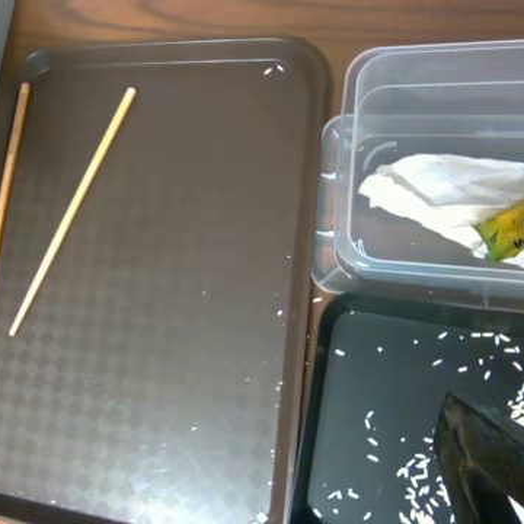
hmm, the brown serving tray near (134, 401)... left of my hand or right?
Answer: left
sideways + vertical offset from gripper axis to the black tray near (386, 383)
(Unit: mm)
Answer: right 132 mm / down 145 mm
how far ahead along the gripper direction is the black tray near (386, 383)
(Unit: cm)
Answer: 19.4 cm
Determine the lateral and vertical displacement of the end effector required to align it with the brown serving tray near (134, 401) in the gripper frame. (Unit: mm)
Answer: left 50 mm / down 183 mm
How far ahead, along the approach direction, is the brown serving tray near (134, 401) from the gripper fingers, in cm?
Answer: 21.9 cm
